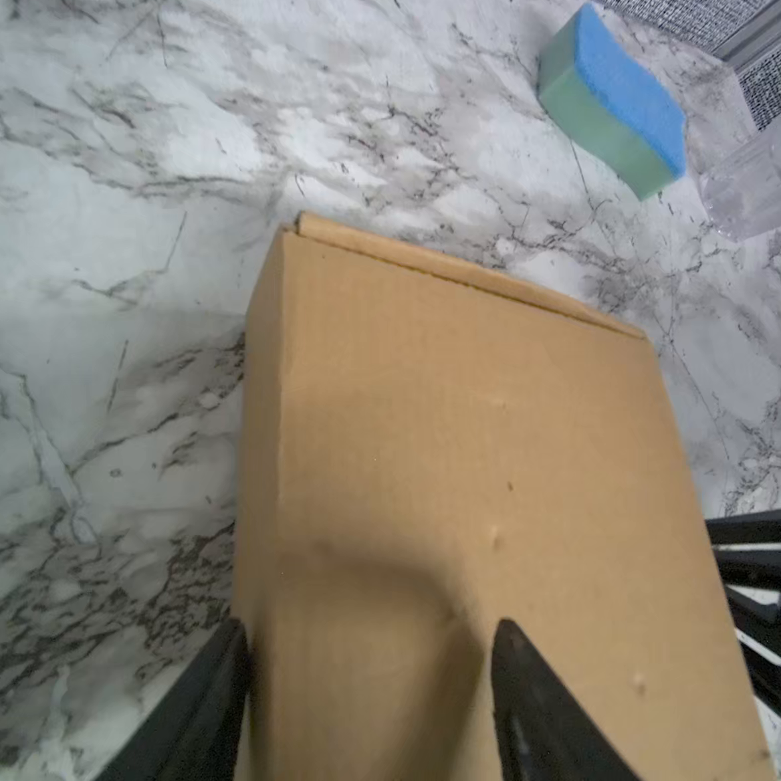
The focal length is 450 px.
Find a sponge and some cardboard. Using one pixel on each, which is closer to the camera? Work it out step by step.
Sponge: at (600, 97), depth ≈ 27.1 cm
Cardboard: at (467, 481), depth ≈ 10.8 cm
Compare the depths: 10.8 < 27.1
Closer: cardboard
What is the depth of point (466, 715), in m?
0.093
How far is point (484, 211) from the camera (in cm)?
23.6
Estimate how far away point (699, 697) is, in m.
0.123
